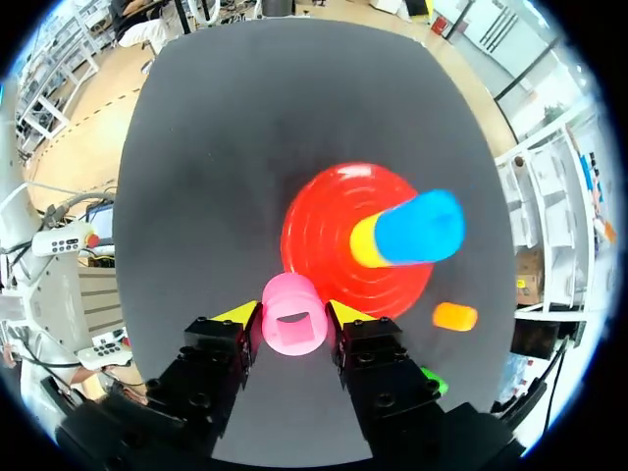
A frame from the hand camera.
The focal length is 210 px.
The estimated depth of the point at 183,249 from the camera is 19.6cm.
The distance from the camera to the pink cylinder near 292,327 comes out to 9.9cm.
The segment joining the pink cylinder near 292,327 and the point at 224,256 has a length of 12.8cm.
